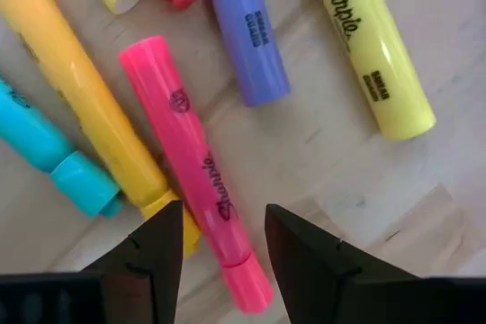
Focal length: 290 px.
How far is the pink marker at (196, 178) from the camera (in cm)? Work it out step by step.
Actual size ≈ 1.5 cm
Endpoints: (180, 186), (216, 169)
Apparent size = √((216 - 180)² + (186 - 169)²) = 40 px
Depth = focal length · actual size / apparent size = 290 · 1.5 / 40 = 10.9 cm
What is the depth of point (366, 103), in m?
0.124
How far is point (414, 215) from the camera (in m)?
0.137
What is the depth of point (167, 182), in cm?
12.0
